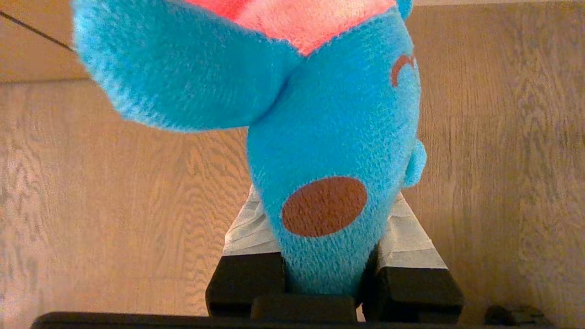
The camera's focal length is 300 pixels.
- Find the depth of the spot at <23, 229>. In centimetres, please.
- 64.1 centimeters
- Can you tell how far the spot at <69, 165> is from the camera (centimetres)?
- 63.6 centimeters
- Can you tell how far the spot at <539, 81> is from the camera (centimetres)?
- 58.0 centimeters
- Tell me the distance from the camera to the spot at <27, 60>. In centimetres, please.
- 51.7 centimeters
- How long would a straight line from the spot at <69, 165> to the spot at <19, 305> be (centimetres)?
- 32.3 centimeters
